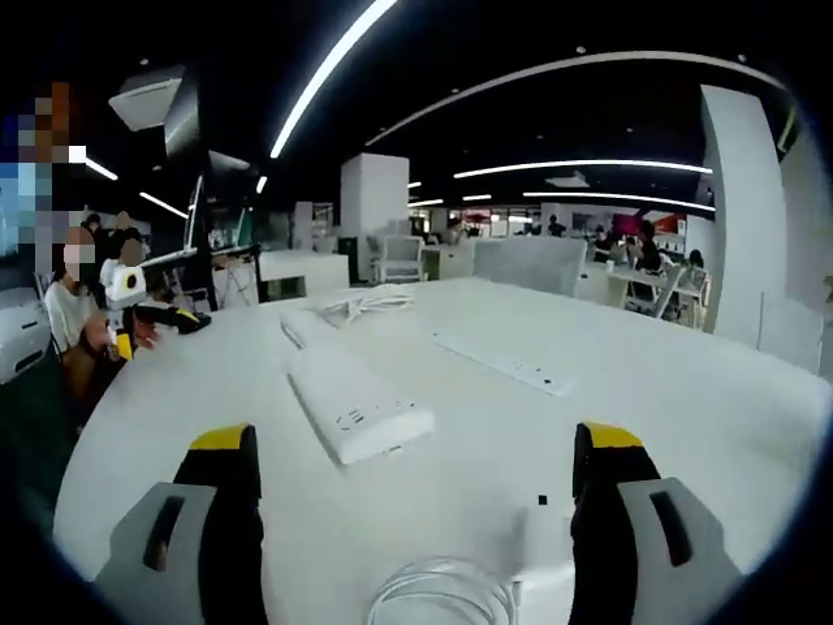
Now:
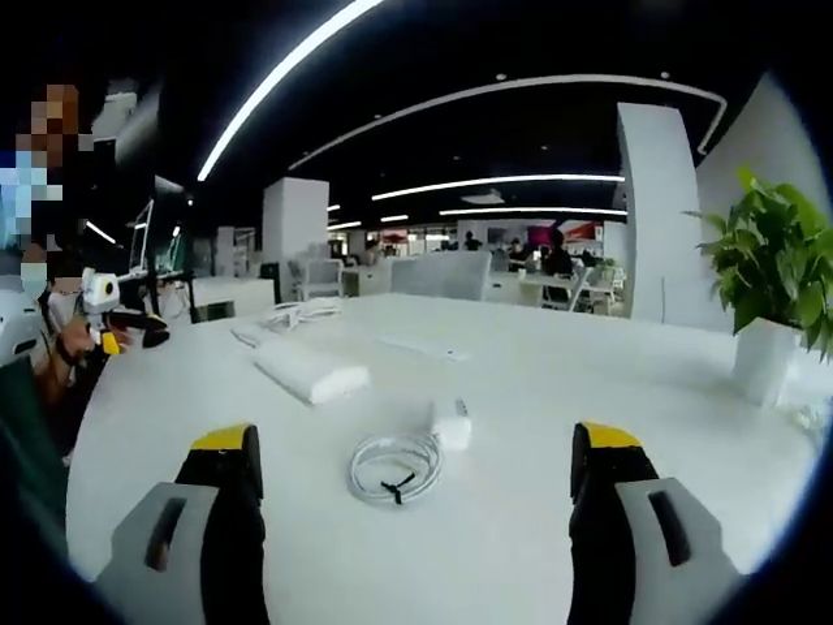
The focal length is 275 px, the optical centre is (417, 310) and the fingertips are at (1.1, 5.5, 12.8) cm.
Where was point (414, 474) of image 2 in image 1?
out of view
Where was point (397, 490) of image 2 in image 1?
out of view
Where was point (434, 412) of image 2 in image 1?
[524, 546]
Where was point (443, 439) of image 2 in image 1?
[526, 586]
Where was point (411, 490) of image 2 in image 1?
out of view
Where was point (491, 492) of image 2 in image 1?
out of view
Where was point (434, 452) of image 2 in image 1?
[504, 610]
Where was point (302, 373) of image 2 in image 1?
[337, 411]
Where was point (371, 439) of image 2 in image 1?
[408, 576]
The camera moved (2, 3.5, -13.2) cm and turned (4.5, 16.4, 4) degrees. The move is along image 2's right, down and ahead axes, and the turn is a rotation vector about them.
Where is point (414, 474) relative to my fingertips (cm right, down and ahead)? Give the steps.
In image 1: out of view, so can't triangulate
Depth by eye ~ 18.5 cm
Right of the camera ~ -0.2 cm
Down from the camera ~ 12.7 cm
From the fingertips = (right, down, depth) - fingertips = (-0.2, 12.7, 18.5) - (1.1, 5.5, 12.8) = (-1.3, 7.2, 5.7) cm
Between the fingers? no
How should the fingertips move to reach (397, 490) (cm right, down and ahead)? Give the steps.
In image 1: out of view, so can't triangulate
Depth by eye ~ 16.8 cm
Right of the camera ~ -1.4 cm
Down from the camera ~ 13.0 cm
From the fingertips = (right, down, depth) - fingertips = (-1.4, 13.0, 16.8) - (1.1, 5.5, 12.8) = (-2.5, 7.5, 4.0) cm
Between the fingers? no
